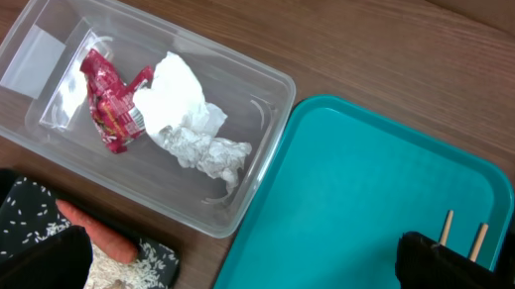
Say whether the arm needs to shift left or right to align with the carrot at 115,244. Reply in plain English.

Left for the carrot at 115,244.

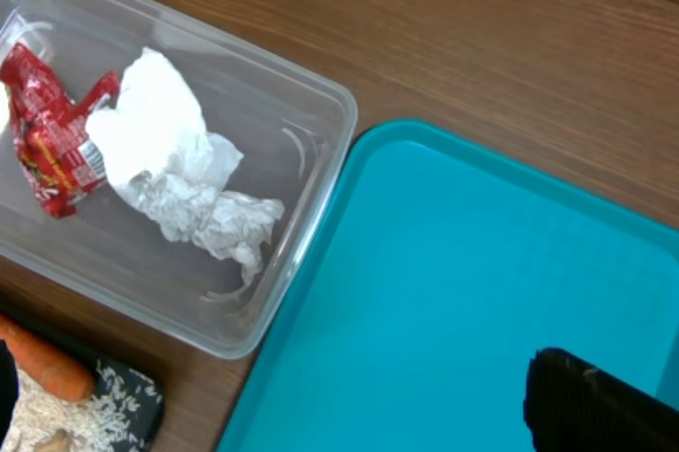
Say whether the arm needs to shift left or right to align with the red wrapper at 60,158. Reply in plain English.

Left for the red wrapper at 60,158.

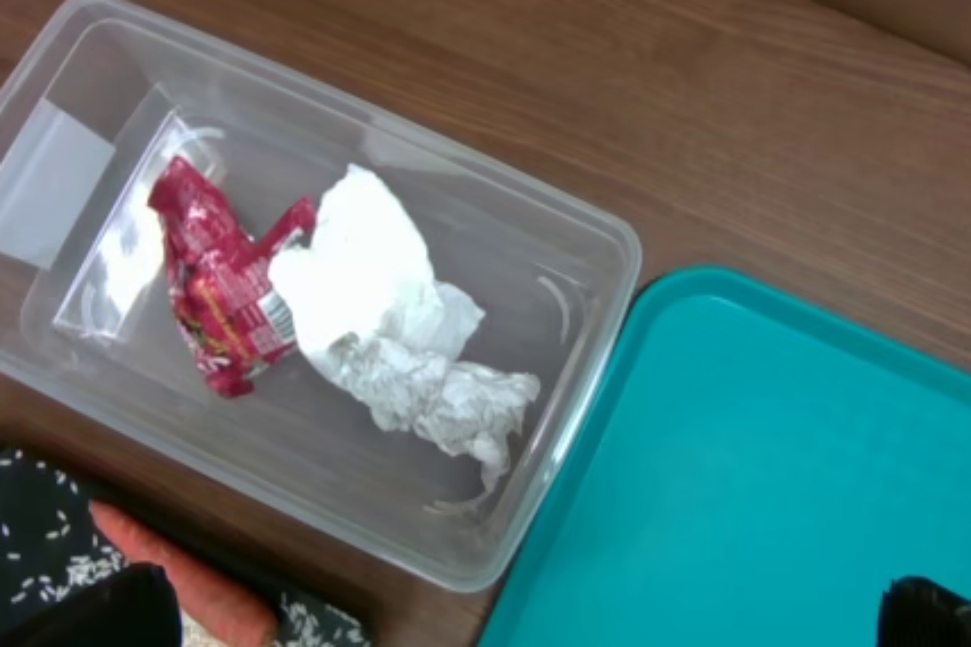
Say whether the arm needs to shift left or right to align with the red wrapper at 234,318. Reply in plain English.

Left for the red wrapper at 234,318.

